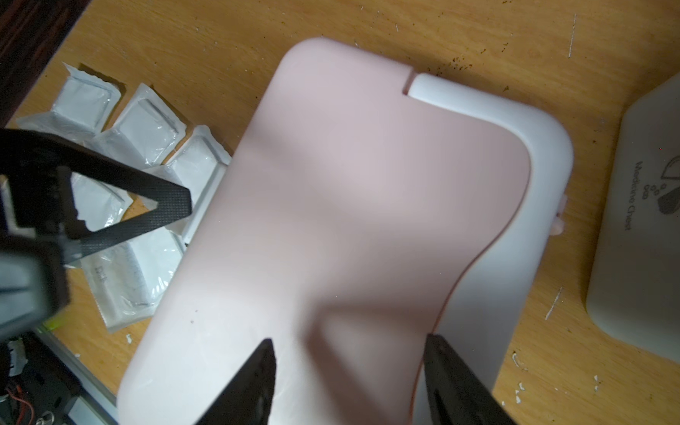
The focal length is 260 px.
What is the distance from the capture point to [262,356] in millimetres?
91

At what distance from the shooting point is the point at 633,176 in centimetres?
20.7

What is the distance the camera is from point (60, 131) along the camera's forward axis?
34.8cm

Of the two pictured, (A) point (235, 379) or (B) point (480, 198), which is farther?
(B) point (480, 198)

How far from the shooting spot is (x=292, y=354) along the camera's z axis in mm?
114

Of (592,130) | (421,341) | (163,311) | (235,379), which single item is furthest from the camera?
(592,130)

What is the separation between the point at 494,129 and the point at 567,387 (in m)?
0.240

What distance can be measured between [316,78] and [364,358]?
12.5 cm

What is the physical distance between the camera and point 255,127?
0.435 feet

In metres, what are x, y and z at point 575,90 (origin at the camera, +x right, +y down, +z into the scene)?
(0.241, -0.117, 0.254)

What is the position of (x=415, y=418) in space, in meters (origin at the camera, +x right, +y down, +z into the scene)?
(0.030, 0.075, 0.102)

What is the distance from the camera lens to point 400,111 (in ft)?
0.399

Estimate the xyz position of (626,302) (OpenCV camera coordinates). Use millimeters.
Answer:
(210, 62, 185)

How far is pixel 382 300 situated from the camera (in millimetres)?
110

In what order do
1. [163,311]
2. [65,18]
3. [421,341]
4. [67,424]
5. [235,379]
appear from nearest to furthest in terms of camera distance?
[235,379]
[421,341]
[163,311]
[67,424]
[65,18]

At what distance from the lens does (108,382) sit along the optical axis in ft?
0.977

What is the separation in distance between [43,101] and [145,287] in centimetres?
32.1

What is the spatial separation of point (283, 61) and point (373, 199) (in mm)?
87

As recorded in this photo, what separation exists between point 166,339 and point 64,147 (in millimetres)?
102

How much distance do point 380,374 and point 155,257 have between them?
0.308m

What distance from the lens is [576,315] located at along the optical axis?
22.6 cm

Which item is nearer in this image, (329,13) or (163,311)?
(163,311)

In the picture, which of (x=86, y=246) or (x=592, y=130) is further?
(x=592, y=130)
